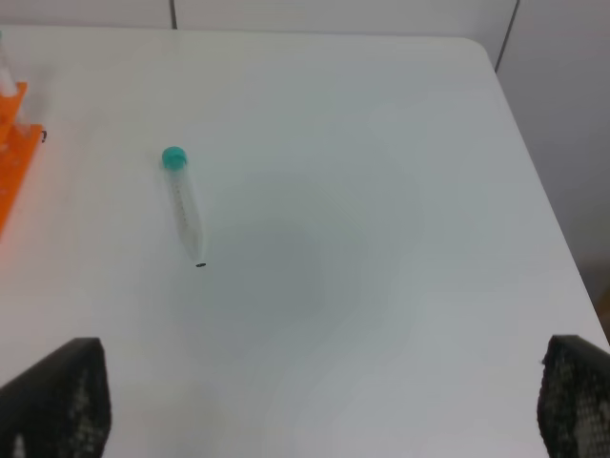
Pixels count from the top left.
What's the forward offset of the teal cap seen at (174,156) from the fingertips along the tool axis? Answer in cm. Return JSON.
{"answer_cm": 36.5}
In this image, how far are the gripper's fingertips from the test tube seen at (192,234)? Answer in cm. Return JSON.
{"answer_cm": 32.9}
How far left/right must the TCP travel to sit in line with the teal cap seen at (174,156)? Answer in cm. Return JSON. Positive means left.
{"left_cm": 9.9}
